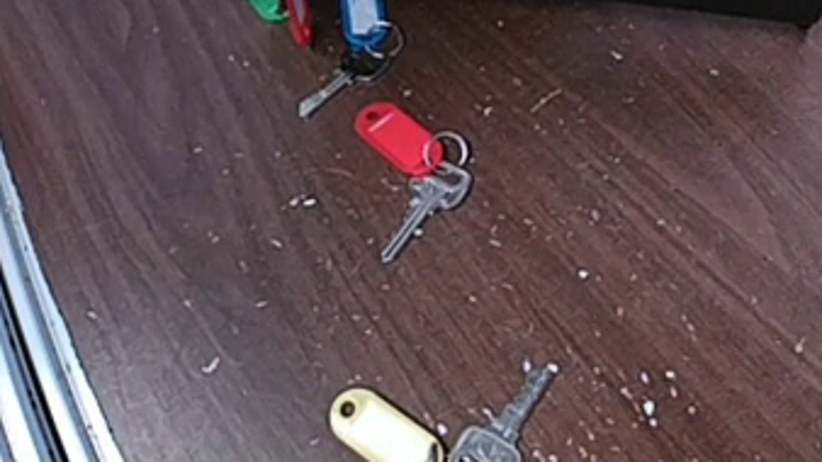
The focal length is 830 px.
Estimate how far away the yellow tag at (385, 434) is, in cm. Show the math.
Real span ≈ 2.2 cm
Edge pixels: (367, 458), (403, 412)
Span in the image = √((403 − 367)² + (458 − 412)²) = 58 px
Distance = focal length × real span ÷ span in the image = 830 × 2.2 ÷ 58 = 31.5 cm
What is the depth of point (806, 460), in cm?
26.8
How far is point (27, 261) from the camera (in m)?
0.36
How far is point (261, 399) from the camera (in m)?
0.31
